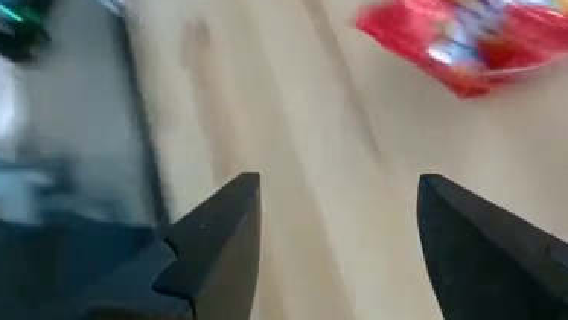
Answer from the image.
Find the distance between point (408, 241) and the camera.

about 0.204 m

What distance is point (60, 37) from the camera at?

about 0.561 m

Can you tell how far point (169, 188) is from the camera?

about 0.360 m

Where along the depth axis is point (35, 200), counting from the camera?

about 1.148 m

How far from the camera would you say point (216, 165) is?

about 0.312 m

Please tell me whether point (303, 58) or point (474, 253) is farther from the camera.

point (303, 58)

